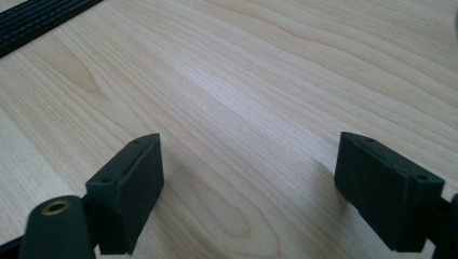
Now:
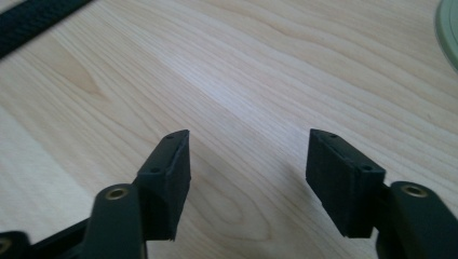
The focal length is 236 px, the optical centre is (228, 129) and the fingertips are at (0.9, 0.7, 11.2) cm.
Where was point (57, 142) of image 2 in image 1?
[51, 142]
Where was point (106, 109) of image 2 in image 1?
[105, 109]
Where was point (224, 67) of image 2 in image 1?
[231, 68]
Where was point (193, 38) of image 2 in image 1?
[200, 38]
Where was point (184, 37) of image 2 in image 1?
[190, 38]
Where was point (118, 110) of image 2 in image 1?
[117, 110]
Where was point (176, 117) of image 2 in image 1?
[179, 118]
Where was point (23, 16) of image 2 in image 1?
[29, 16]
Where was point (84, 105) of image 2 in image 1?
[83, 104]
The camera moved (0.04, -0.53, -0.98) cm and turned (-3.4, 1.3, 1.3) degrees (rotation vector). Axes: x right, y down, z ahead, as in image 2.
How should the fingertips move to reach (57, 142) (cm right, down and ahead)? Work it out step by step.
In image 1: (51, 142)
Lens distortion: small
Corrected for the turn = (51, 142) rotated by (3.4, -1.3, -1.3) degrees = (43, 132)
Parallax in x = 43 − 57 = -14 px
Pixels from centre = 43 − 228 = -185 px
Depth = (focal length × move right − pixels from centre × move ahead) / parallax = (236 × 0.04 − (-185) × (-0.98)) / (-14) = (9.44 − 181.3) / (-14) = -171.86 / (-14) = 12.3 cm
Right of the camera = (x − centre x) × depth / focal length = (57 − 228) × 12.3 / 236 = -8.9 cm
Down from the camera = (y − centre y) × depth / focal length = (142 − 129) × 12.3 / 236 = 0.7 cm
From the fingertips = (right, down, depth) − fingertips = (-8.9, 0.7, 12.3) − (0.9, 0.7, 11.2) = (-9.8, 0.0, 1.1) cm
Between the fingers? no
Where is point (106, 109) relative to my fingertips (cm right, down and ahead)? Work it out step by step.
In image 1: (105, 109)
Lens distortion: small
Corrected for the turn = (105, 109) rotated by (3.4, -1.3, -1.3) degrees = (97, 97)
Parallax in y = 97 − 109 = -12 px
Pixels from centre = 97 − 129 = -32 px
Depth = (focal length × move down − pixels from centre × move ahead) / parallax = (236 × (-0.53) − (-32) × (-0.98)) / (-12) = (-125.08 − 31.36) / (-12) = -156.44 / (-12) = 13.0 cm
Right of the camera = (x − centre x) × depth / focal length = (106 − 228) × 13.0 / 236 = -6.7 cm
Down from the camera = (y − centre y) × depth / focal length = (109 − 129) × 13.0 / 236 = -1.1 cm
From the fingertips = (right, down, depth) − fingertips = (-6.7, -1.1, 13.0) − (0.9, 0.7, 11.2) = (-7.6, -1.8, 1.8) cm
Between the fingers? no
